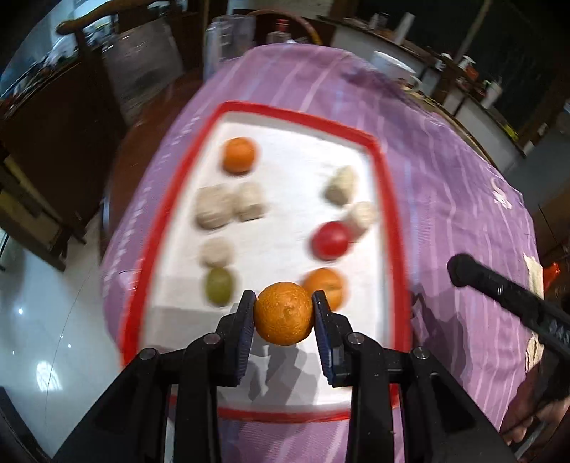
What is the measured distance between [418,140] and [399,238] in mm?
291

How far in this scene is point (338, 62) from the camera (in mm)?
318

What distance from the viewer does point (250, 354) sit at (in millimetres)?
145

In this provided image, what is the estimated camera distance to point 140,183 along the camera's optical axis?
8.06 inches

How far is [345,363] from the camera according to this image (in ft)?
0.227

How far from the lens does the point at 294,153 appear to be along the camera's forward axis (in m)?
0.241

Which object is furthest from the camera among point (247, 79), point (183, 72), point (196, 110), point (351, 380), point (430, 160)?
point (183, 72)

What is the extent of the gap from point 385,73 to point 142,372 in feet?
1.868

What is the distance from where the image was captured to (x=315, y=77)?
30.7 centimetres

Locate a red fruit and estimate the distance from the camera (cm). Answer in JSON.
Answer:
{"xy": [330, 240], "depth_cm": 17.1}

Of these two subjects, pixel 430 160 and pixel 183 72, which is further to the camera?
pixel 183 72

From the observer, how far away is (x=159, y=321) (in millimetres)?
142

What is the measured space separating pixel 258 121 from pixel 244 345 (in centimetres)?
25.4

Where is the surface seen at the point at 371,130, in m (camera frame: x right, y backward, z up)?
(0.132, -0.284, 0.165)

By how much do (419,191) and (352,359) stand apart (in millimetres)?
270

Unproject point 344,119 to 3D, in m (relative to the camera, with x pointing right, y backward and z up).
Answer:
(0.088, -0.278, 0.176)

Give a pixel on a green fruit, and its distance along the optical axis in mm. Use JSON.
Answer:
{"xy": [218, 285], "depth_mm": 144}

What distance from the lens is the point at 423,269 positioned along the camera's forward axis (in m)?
0.207

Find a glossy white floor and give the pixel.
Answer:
(46, 321)

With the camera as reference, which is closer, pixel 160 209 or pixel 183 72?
pixel 160 209
